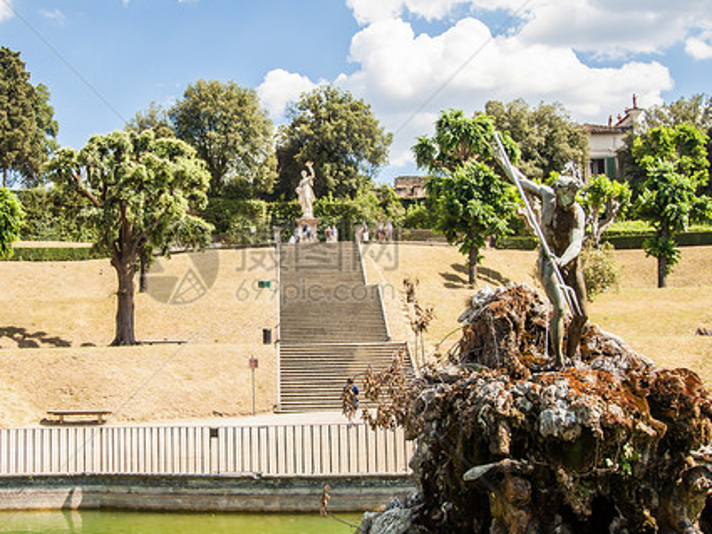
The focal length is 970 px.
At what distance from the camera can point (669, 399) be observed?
1238cm

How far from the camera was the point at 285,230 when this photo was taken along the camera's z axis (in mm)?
72560

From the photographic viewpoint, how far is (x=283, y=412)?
34.0 m

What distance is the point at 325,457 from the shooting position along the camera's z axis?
23.6m

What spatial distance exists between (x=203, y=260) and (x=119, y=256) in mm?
12957

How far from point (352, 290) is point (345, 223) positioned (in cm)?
2452

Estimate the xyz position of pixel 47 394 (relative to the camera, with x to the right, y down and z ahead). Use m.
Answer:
(-10.93, 4.52, 33.61)

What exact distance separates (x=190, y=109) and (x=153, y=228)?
37.5 metres

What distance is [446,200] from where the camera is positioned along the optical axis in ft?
178

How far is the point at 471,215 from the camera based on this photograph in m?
53.7

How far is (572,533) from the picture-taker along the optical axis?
12.6 meters

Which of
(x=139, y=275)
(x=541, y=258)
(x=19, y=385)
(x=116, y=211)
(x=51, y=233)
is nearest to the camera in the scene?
(x=541, y=258)

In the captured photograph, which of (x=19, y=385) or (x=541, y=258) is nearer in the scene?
(x=541, y=258)

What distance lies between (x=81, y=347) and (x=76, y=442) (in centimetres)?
1635

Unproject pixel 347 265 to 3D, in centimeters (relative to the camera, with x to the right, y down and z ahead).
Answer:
(-50, -9, 5174)

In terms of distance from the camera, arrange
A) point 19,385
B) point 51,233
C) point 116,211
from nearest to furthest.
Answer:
point 19,385, point 116,211, point 51,233

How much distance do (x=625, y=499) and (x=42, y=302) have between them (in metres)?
39.1

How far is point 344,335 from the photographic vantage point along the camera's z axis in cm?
4148

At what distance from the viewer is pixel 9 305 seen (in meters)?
46.1

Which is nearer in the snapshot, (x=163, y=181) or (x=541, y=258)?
(x=541, y=258)

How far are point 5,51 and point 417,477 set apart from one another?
2707 inches

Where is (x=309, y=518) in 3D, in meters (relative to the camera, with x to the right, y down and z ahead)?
(-0.97, 5.12, 19.79)

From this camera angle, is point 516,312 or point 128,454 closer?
point 516,312
